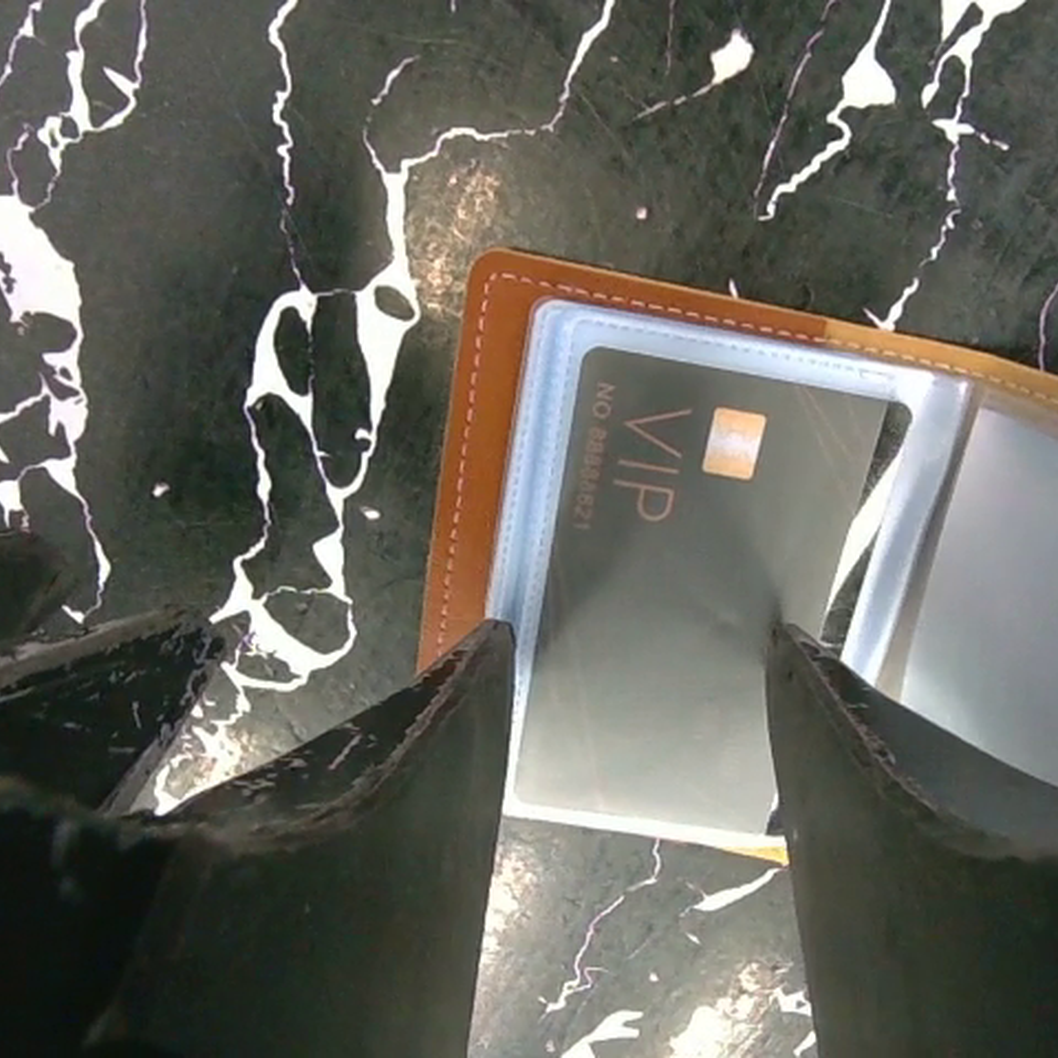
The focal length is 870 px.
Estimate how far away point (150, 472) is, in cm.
15.6
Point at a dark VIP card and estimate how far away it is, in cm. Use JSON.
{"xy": [715, 483], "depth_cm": 14.0}
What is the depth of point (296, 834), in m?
0.064
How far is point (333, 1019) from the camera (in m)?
0.069
